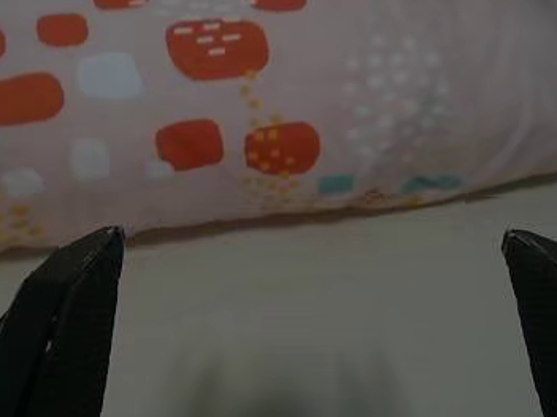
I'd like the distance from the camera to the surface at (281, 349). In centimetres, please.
It's roughly 34.1 cm from the lens.
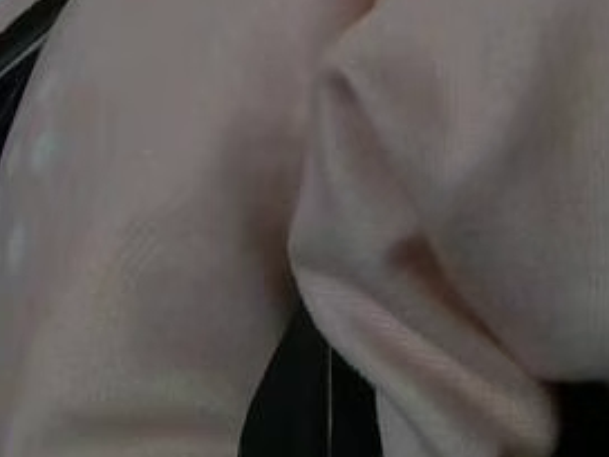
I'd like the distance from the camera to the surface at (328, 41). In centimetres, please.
It's roughly 9.6 cm from the lens.
